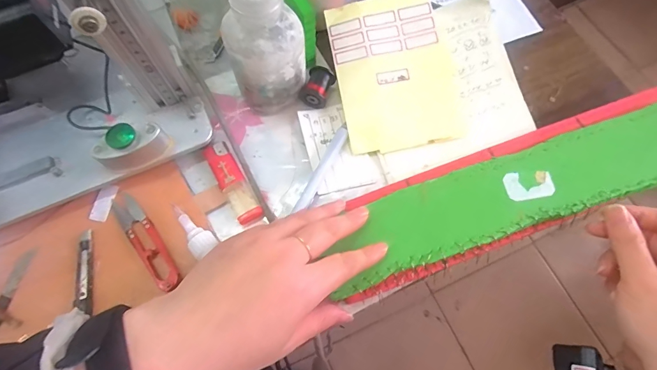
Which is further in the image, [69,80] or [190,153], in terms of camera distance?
[69,80]

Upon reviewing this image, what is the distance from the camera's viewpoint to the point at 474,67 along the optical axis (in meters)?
0.37

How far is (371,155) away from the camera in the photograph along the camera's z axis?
35.7 centimetres

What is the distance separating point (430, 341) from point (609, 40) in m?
1.13

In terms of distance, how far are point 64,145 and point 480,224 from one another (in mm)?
379

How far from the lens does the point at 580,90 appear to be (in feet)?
1.23

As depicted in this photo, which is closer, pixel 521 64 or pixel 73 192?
pixel 73 192

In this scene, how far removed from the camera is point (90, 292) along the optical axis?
0.32 meters

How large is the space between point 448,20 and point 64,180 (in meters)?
0.39

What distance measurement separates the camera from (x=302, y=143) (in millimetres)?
367

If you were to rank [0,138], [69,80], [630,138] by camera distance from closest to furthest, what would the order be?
[630,138] < [0,138] < [69,80]

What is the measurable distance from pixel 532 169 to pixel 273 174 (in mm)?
226

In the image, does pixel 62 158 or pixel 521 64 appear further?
pixel 521 64

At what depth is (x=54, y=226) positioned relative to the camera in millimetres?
344

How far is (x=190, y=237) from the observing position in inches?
12.23

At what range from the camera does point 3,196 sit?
0.34m

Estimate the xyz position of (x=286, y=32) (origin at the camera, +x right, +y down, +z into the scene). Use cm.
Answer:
(-3.4, -12.4, 30.9)

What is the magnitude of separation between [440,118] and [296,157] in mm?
143

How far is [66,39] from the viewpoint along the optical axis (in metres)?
0.34

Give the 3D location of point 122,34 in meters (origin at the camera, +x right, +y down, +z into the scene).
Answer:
(-0.154, -0.112, 0.283)

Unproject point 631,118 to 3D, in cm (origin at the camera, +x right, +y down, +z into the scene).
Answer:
(26.3, -5.8, 32.9)

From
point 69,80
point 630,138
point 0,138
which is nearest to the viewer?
point 630,138

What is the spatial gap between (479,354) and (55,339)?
3.097 feet
